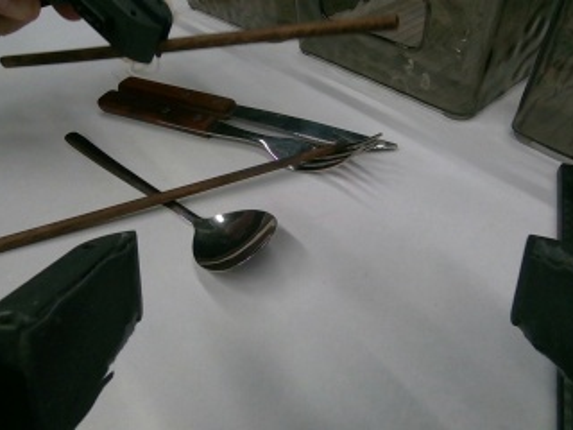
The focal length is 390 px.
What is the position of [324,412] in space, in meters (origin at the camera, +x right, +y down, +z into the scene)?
(0.013, 0.066, 0.129)

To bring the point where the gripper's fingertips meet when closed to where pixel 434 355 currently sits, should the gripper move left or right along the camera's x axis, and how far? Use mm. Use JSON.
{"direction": "right", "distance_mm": 44}

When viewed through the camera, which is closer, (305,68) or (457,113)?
(457,113)

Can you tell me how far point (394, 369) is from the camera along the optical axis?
135mm

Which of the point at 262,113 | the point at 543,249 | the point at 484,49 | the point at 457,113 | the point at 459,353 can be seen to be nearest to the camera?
the point at 543,249

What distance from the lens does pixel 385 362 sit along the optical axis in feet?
0.451

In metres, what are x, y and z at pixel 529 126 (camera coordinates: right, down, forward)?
(0.123, -0.045, 0.196)

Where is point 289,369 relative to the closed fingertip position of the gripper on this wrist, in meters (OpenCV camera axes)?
(-0.008, 0.047, 0.028)

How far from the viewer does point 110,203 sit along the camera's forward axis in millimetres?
212

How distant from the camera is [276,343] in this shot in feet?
0.484

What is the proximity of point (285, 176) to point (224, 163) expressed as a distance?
38 mm

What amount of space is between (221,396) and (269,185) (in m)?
0.106

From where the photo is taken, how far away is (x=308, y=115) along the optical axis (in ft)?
0.798

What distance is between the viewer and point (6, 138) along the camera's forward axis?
0.889 feet

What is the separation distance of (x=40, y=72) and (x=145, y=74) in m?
0.107

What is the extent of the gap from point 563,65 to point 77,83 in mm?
327

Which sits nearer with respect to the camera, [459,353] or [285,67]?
[459,353]

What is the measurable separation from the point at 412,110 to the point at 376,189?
70 mm

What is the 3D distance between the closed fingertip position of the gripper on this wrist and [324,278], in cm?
5.5

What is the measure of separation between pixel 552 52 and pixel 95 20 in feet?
0.664

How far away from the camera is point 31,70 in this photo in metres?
0.342

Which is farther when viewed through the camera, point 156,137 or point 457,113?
point 156,137

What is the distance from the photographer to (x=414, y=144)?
21.3 cm

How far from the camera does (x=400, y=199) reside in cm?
18.8

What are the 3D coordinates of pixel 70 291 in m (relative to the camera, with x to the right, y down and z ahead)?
(-0.034, 0.012, 0.060)

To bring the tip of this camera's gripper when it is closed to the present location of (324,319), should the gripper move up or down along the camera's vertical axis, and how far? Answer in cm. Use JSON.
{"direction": "down", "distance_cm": 3.2}

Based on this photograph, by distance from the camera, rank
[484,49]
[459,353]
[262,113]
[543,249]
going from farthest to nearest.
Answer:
[262,113], [484,49], [459,353], [543,249]
